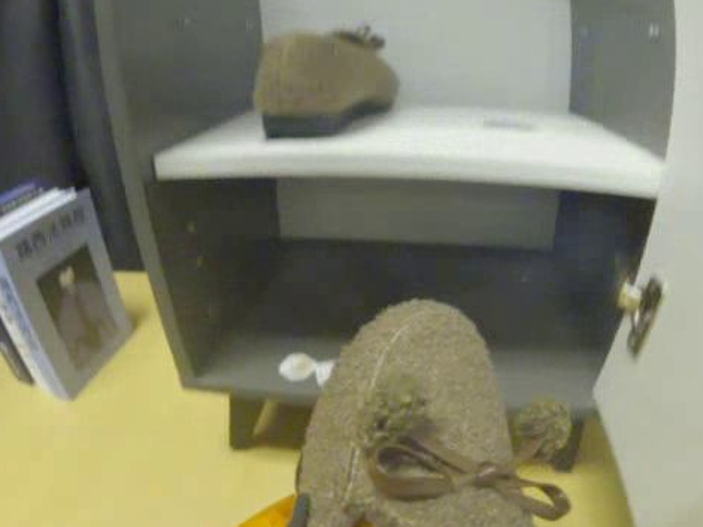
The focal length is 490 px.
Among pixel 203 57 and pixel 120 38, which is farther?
pixel 203 57

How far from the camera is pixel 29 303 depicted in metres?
0.470

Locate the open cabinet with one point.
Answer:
(391, 55)

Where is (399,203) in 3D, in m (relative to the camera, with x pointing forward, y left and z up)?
(0.625, -0.061, 0.089)

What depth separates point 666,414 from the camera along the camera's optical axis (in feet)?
0.786

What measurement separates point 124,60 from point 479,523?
325 millimetres

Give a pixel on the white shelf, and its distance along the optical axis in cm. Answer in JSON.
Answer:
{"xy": [496, 151], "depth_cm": 28.6}

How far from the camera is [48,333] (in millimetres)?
500

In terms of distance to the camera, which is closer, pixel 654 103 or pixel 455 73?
pixel 654 103

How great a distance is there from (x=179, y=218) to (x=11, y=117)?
674 mm

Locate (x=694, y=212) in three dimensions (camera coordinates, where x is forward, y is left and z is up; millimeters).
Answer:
(233, -199, 40)

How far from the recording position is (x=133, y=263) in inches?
36.87

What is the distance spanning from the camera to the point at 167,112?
32.0 centimetres

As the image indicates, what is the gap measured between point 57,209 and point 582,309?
23.92 inches

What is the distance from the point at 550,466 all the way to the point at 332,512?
41.4 centimetres

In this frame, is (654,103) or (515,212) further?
(515,212)

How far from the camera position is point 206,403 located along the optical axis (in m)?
0.533

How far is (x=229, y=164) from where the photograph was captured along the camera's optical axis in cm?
29.2

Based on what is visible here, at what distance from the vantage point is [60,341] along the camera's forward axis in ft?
1.704
